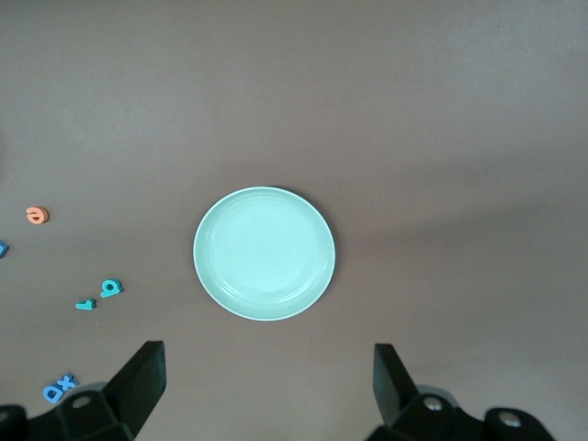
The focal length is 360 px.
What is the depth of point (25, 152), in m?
0.496
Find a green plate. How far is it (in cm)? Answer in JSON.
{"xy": [265, 254], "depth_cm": 51.8}
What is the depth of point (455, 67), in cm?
44.7
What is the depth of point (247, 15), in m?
0.440
